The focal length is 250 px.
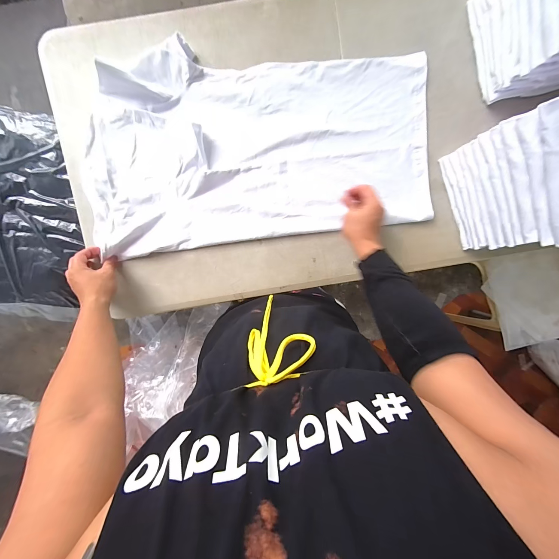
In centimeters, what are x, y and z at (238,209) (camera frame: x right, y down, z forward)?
(-8.9, -15.1, 53.8)

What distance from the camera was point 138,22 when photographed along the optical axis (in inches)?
19.73

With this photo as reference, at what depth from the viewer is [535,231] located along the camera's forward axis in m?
0.398

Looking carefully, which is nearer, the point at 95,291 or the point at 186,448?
the point at 186,448

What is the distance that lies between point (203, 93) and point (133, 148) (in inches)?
7.29

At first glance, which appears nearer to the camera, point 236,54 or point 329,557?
point 329,557

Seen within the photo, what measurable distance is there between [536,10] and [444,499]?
0.690 meters

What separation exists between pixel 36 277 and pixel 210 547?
0.860 meters

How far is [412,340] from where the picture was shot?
0.341 meters

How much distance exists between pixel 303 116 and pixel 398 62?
0.725 feet

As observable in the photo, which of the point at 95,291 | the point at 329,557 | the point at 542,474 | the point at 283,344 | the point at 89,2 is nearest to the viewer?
the point at 329,557

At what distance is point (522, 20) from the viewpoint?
420mm

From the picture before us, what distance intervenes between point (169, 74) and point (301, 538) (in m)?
0.707

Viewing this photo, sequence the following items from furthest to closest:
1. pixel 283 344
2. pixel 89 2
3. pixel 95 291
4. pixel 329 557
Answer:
pixel 89 2
pixel 95 291
pixel 283 344
pixel 329 557

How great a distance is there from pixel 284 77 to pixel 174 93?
0.750 ft

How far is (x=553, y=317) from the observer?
0.912 meters

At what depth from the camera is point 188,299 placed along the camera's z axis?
1.849ft

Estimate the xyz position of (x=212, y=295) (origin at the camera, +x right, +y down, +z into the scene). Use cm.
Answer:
(-15.2, 3.6, 56.4)

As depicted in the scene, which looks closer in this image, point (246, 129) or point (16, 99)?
point (246, 129)

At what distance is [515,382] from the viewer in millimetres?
1472

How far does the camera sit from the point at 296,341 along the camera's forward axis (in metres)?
0.300

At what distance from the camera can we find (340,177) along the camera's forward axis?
0.534 m

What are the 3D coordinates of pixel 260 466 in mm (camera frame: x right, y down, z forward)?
(-12, 122, 162)
